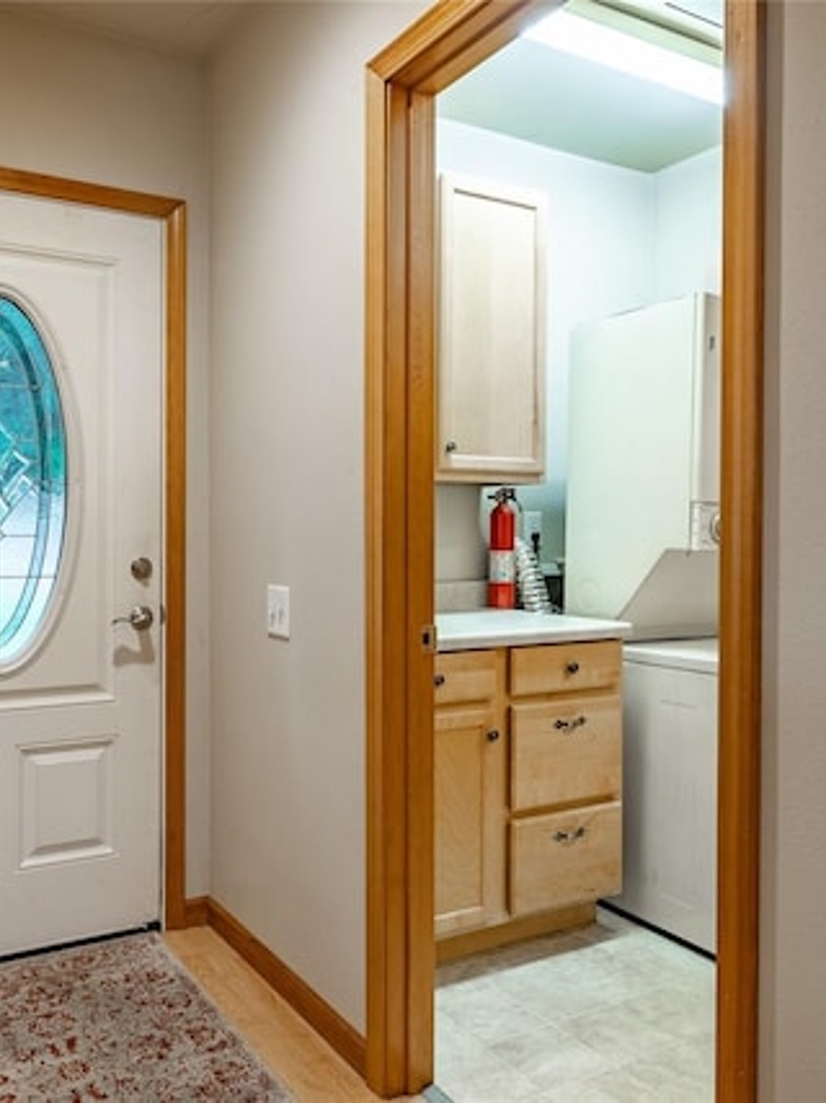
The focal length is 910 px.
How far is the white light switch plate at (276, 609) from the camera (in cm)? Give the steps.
Opposite edges: (278, 584), (278, 639)
Actual size ≈ 14.1 cm
Size in pixels = 639 - 584 = 55 px
Distance = focal length · actual size / size in pixels = 910 · 14.1 / 55 = 233.3 cm
